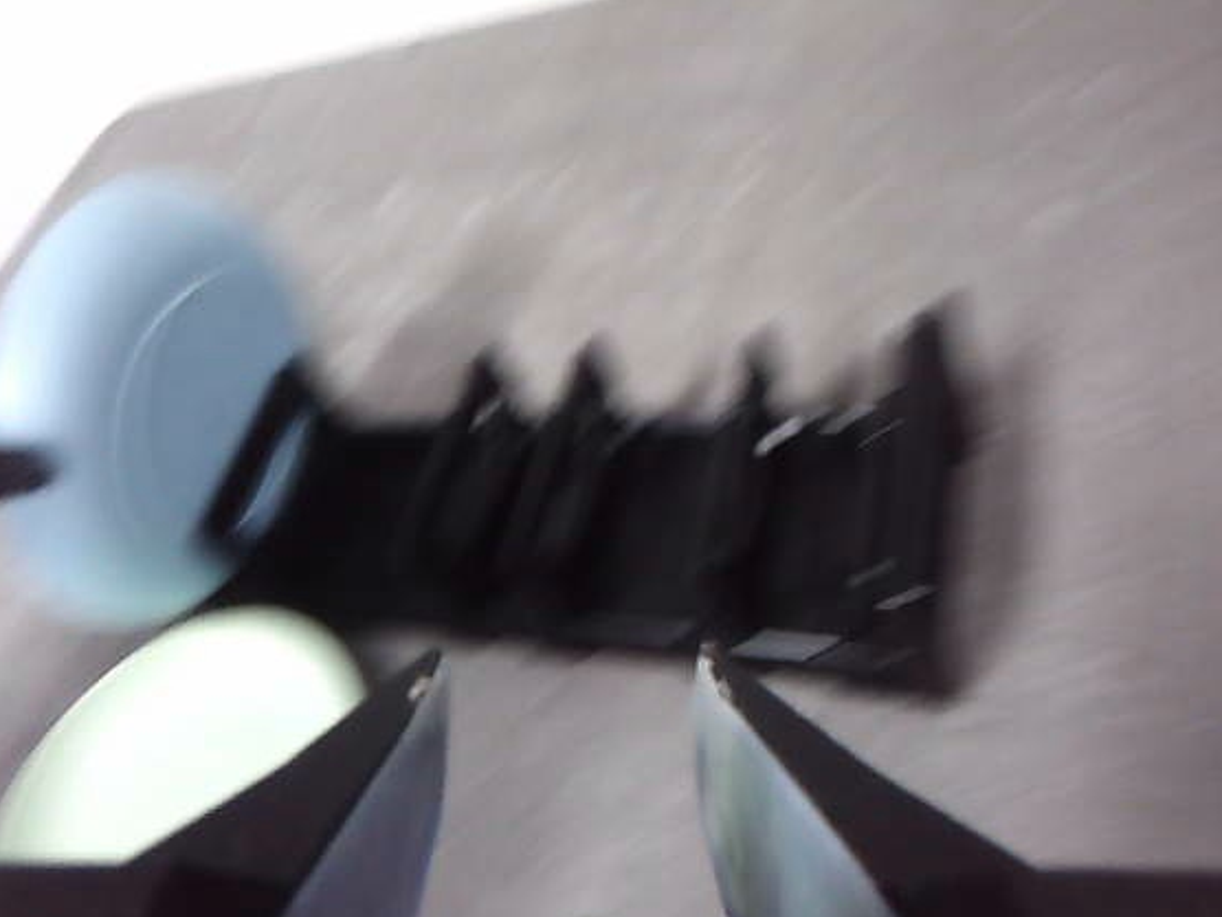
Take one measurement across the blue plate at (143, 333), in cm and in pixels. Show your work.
Physical span ≈ 18.3 cm
Edge pixels: (60, 609), (196, 186)
Apparent span = √((196 − 60)² + (609 − 186)²) = 444 px
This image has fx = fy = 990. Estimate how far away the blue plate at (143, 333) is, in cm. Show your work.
Distance from the camera = focal length × physical span ÷ apparent span = 990 × 18.3 ÷ 444 = 40.8 cm
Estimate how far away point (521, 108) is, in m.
0.677
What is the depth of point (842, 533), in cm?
38.6
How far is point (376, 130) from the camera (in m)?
0.746
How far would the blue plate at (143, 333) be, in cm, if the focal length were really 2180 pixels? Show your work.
Distance from the camera = focal length × physical span ÷ apparent span = 2180 × 18.3 ÷ 444 = 89.9 cm
